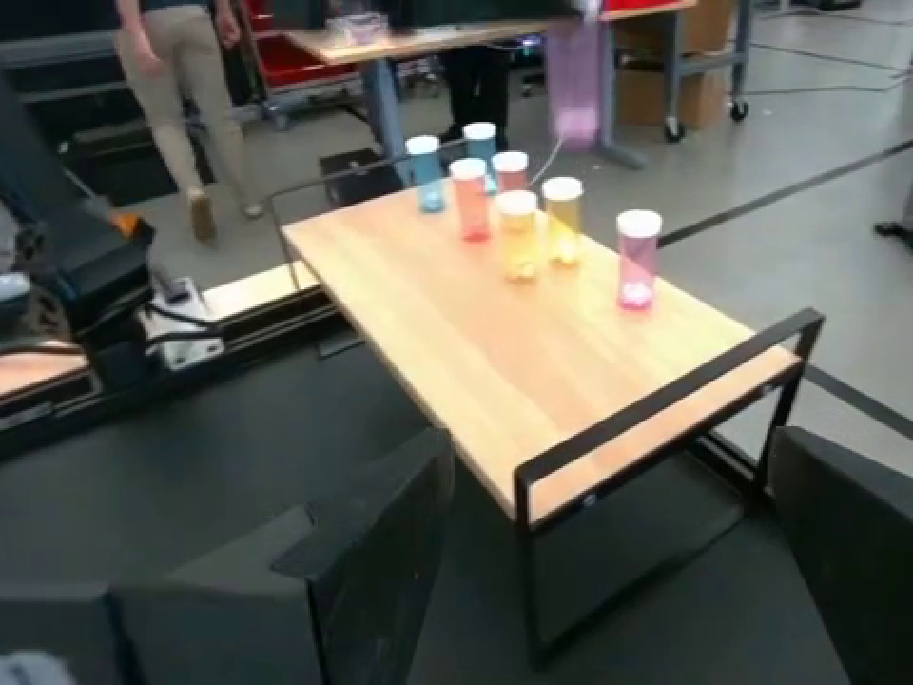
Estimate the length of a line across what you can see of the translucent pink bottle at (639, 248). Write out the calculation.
Physical span ≈ 6.7 cm
Opposite edges: (639, 210), (639, 309)
Apparent span = 309 - 210 = 99 px
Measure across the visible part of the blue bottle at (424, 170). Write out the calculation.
Physical span ≈ 6.5 cm
Opposite edges: (421, 136), (429, 211)
Apparent span = sqrt((429 - 421)^2 + (211 - 136)^2) = 75 px
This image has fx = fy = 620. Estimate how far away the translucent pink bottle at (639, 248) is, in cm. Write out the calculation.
Depth = focal length * physical span / apparent span = 620 * 6.7 / 99 = 42.0 cm
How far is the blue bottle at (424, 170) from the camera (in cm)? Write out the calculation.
Depth = focal length * physical span / apparent span = 620 * 6.5 / 75 = 53.7 cm
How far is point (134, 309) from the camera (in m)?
0.558
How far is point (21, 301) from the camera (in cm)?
216.7
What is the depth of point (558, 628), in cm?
38.8
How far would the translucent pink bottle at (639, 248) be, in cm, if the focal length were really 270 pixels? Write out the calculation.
Depth = focal length * physical span / apparent span = 270 * 6.7 / 99 = 18.3 cm
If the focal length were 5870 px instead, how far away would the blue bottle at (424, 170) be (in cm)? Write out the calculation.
Depth = focal length * physical span / apparent span = 5870 * 6.5 / 75 = 508.7 cm
